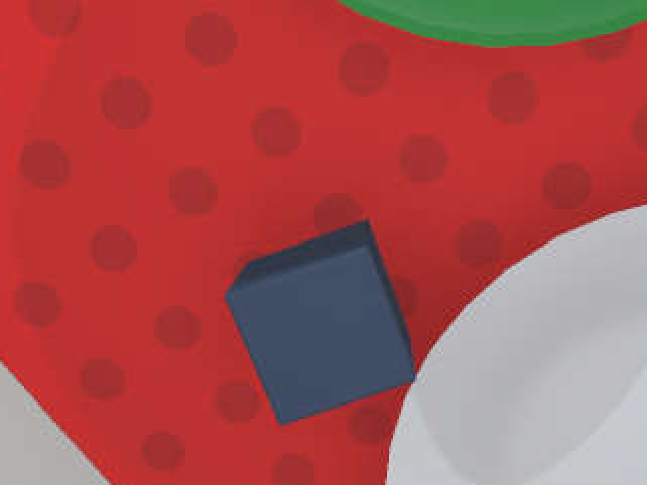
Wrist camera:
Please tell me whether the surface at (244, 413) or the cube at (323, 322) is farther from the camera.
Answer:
surface at (244, 413)
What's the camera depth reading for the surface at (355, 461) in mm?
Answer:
267
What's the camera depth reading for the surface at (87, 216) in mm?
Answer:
254
